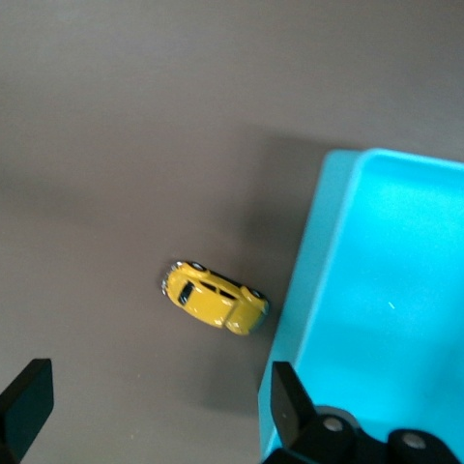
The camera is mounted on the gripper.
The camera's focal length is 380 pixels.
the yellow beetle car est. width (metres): 0.051
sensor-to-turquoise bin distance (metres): 0.407
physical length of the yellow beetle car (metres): 0.111
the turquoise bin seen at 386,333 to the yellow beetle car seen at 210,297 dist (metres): 0.204
